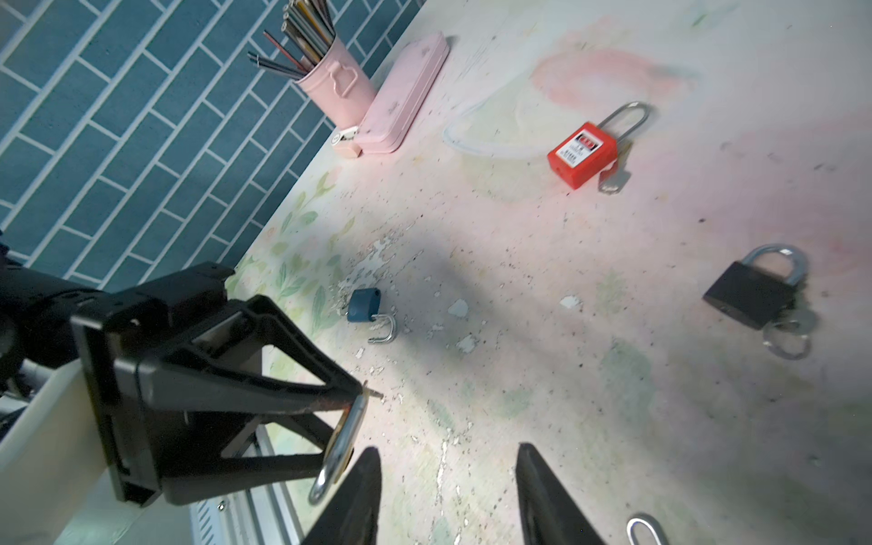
Query: How far to the side of the end effector does the dark blue padlock at (364, 301) lie? Measure in cm. Leave out the unit. Use signs: + is right.
Result: -8.5
Query: From this vantage point, how far off is the dark blue padlock at (364, 301)? Measure in cm. Leave out the unit.
Result: 34.9
